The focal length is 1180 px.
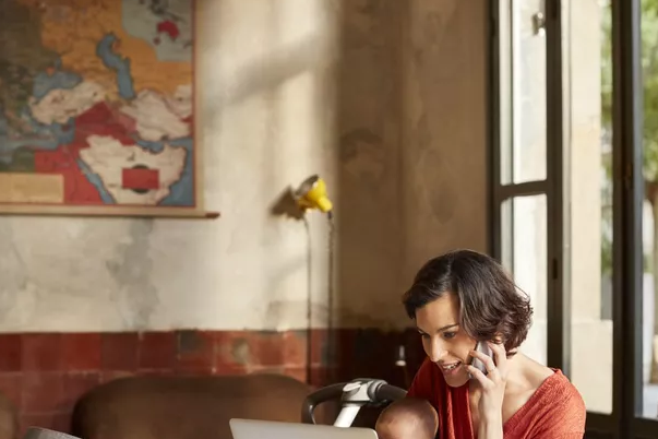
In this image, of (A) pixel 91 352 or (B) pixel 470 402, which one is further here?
(A) pixel 91 352

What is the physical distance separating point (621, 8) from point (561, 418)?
2560mm

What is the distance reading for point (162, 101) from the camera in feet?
19.6

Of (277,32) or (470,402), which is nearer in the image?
(470,402)

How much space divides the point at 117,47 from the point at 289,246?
134 cm

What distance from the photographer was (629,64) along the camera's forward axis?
4.93 metres

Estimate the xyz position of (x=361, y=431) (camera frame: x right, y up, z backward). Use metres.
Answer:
(0.06, -0.37, -2.05)

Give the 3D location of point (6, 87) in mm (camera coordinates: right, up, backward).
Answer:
(-1557, 633, -5708)

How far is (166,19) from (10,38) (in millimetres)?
787

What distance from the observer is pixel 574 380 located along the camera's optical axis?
5263 mm

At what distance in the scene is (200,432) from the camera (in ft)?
18.2

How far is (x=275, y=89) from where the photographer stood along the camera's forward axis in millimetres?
6239

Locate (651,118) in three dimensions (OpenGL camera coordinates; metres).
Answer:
(1.51, 0.47, -5.55)

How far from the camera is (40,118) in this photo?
5.75 metres

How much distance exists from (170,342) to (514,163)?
193 cm

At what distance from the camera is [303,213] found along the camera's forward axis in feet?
20.4

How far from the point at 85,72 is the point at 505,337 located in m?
3.48

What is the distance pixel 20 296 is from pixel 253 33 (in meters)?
1.82

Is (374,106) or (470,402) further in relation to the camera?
(374,106)

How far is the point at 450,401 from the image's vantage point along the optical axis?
3.11 m

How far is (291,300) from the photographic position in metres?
6.19
